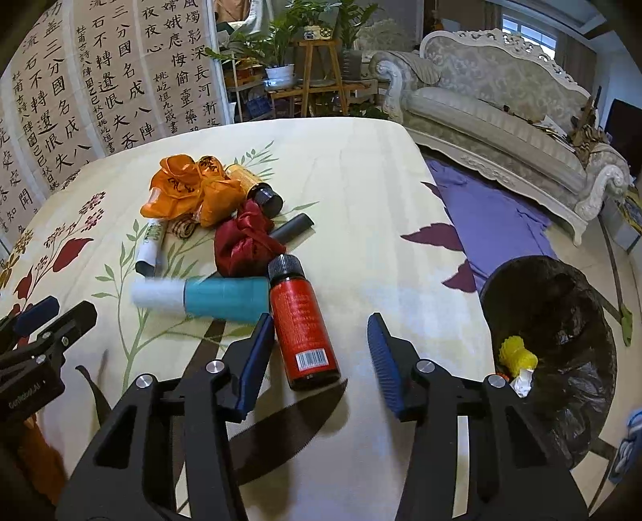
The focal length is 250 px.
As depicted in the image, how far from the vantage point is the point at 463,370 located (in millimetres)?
105

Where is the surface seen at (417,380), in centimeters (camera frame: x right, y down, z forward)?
(3.2, 4.1, 7.2)

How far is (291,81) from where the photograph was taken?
1046 mm

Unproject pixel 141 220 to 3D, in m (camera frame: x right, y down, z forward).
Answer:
(-0.180, -0.038, 0.198)

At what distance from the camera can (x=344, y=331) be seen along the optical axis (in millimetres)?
126

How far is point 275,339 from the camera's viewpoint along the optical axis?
0.121 meters

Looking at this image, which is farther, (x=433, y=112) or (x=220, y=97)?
(x=433, y=112)

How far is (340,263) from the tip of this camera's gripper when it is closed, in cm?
4.3

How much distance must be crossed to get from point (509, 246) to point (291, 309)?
4.117 ft

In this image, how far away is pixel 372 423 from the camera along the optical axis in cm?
9.4

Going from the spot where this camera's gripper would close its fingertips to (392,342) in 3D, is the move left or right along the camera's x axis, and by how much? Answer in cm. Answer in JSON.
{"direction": "right", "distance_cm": 2.7}

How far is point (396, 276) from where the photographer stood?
14.5cm

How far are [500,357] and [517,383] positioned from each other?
0.059 m

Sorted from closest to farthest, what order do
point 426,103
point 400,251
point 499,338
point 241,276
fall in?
point 241,276
point 400,251
point 499,338
point 426,103

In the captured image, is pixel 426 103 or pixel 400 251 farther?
pixel 426 103

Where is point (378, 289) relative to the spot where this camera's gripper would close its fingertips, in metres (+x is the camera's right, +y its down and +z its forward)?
(0.031, -0.019, 0.012)

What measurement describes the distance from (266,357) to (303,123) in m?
0.333

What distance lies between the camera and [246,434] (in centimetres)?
9.2

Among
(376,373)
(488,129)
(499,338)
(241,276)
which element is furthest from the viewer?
(488,129)

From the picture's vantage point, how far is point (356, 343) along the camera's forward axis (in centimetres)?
12.1

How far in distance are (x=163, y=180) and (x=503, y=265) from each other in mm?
346

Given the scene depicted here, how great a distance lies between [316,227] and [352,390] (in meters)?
0.113

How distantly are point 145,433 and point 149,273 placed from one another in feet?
0.440

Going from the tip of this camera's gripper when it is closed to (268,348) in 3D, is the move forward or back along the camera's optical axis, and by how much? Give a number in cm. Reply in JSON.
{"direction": "back", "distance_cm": 2.9}

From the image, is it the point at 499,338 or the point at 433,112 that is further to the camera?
the point at 433,112

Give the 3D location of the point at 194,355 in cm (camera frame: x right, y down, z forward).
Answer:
(-7.1, 5.4, 11.8)

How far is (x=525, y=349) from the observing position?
0.873 ft
